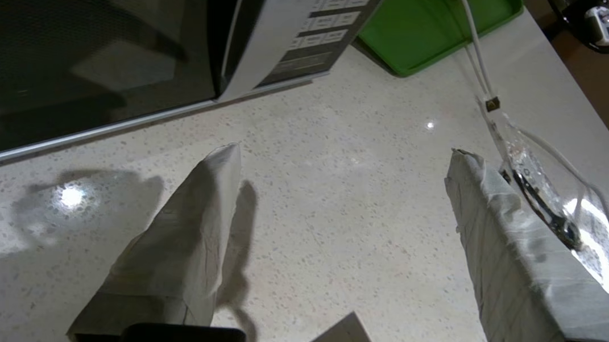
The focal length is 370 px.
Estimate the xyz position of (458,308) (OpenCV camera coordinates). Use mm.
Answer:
(156, 140, 365)

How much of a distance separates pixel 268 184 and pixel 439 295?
0.678 feet

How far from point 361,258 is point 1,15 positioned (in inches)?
11.46

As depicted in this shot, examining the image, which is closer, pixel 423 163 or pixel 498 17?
pixel 423 163

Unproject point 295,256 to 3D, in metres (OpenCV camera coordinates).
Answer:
(-0.008, 0.072, 0.308)

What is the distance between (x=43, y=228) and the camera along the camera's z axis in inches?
9.41

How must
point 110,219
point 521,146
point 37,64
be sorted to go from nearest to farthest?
point 37,64 < point 110,219 < point 521,146

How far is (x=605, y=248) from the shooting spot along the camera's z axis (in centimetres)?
50.1

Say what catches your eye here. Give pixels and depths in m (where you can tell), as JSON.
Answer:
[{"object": "green tray", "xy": [429, 24], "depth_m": 0.508}, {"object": "white cable", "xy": [479, 55]}]

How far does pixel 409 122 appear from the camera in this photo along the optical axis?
424mm

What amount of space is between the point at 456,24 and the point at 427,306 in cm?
40.8

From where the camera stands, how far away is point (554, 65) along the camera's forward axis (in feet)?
2.012

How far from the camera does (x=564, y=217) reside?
477 mm

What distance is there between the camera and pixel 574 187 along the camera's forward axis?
1.704 feet

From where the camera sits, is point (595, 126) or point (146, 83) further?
point (595, 126)

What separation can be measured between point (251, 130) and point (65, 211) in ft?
0.497

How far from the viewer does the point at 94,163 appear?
264 millimetres

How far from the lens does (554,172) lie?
0.511 meters
